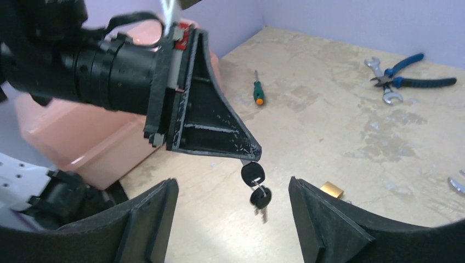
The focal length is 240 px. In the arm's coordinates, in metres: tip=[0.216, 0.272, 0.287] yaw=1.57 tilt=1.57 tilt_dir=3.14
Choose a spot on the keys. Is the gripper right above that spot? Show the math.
Keys: at (253, 176)
Spot straight below the gripper: below the picture
Gap right in the picture ≈ -0.001 m
Gap up in the picture ≈ 0.048 m
Picture right, in the arm's axes = (cos(yaw), sin(yaw)) = (cos(1.57), sin(1.57)) = (0.001, 1.000)
Picture up, in the arm's axes = (-sin(yaw), cos(yaw)) = (-1.000, 0.001)
Move = gap right · picture right + gap up · picture up = -0.001 · (0.001, 1.000) + 0.048 · (-1.000, 0.001) = (-0.048, -0.001) m
Target = tip + move = (0.216, 0.272) + (-0.048, -0.001) = (0.168, 0.271) m
Length of the move = √((-0.048)² + (-0.001)²) = 0.048 m
Lined up (within 0.02 m)? 0.048 ≥ 0.02, so no
